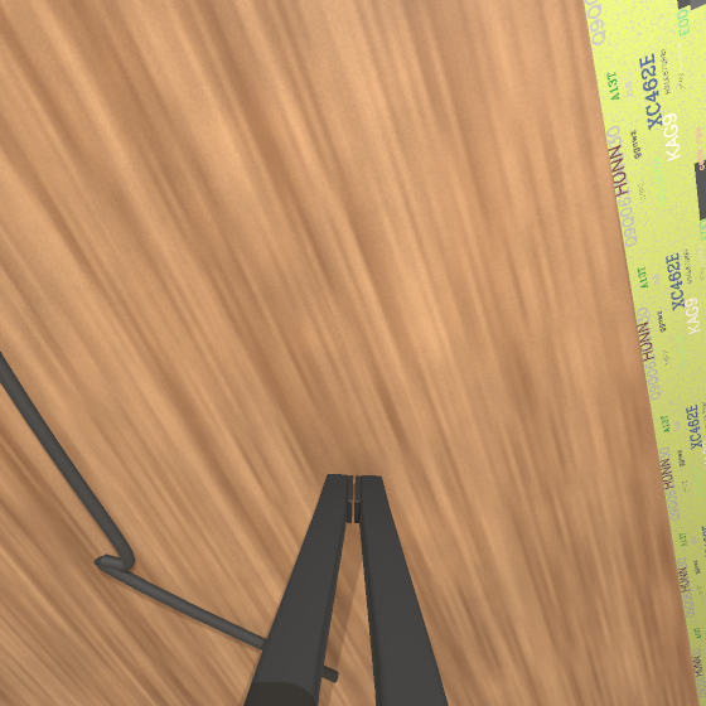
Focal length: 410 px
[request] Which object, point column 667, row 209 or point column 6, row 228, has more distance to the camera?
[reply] point column 667, row 209
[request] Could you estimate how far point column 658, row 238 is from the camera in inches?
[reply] 30.3 in
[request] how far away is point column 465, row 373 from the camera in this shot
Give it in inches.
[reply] 5.5 in
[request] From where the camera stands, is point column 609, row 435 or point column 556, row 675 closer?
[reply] point column 609, row 435
